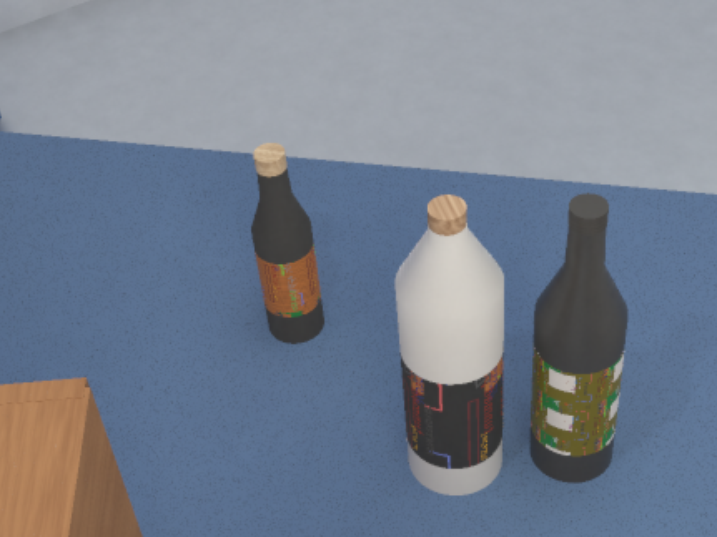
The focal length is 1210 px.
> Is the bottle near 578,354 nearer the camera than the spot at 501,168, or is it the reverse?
the bottle near 578,354
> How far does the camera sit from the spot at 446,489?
roughly 1108mm
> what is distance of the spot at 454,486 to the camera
roughly 1103mm
